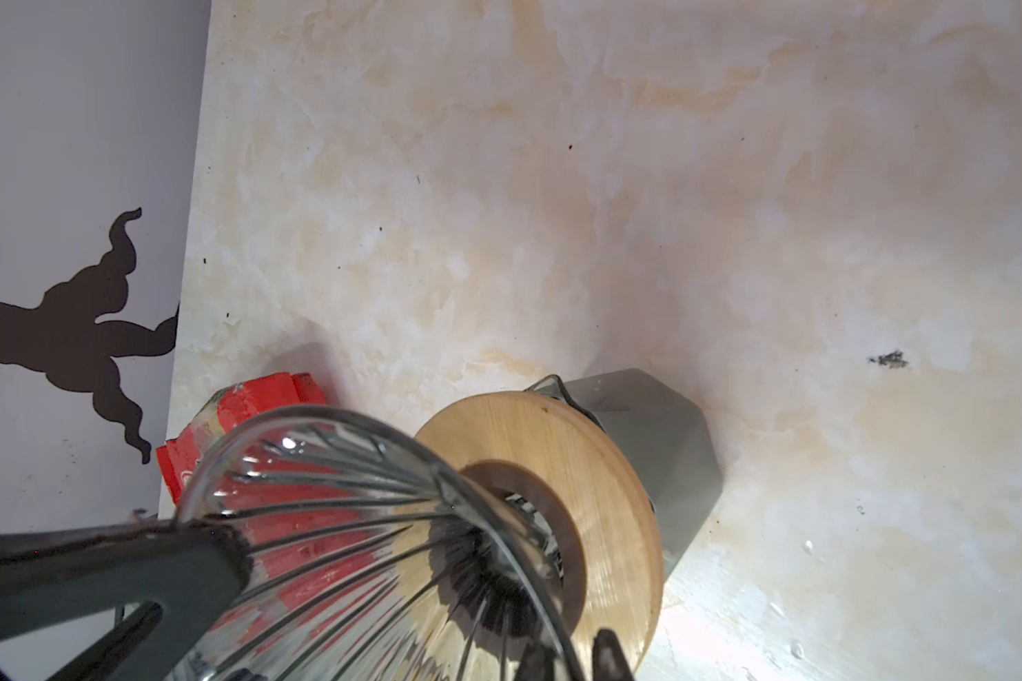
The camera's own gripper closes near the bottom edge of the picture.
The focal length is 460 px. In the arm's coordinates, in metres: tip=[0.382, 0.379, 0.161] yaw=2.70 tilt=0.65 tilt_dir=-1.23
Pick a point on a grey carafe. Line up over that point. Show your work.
Grey carafe: at (659, 429)
Where the gripper would land: (630, 583)
Gap right in the image ≈ -0.024 m (measured in the arm's xy plane; from this camera angle, the point appears right of the landing spot)
Gap up in the image ≈ 0.030 m
Image right, in the arm's axes = (cos(yaw), sin(yaw)) = (cos(2.70), sin(2.70)) = (-0.904, 0.427)
Image up, in the arm's axes = (-sin(yaw), cos(yaw)) = (-0.427, -0.904)
Move = gap right * image right + gap up * image up = -0.024 * (-0.904, 0.427) + 0.030 * (-0.427, -0.904) = (0.009, -0.037) m
New position = tip + move = (0.382, 0.379) + (0.009, -0.037) = (0.391, 0.342) m
Length of the move = sqrt(0.009^2 + (-0.037)^2) = 0.038 m
Lined up before the move (within 0.02 m)? 0.038 >= 0.02, so no
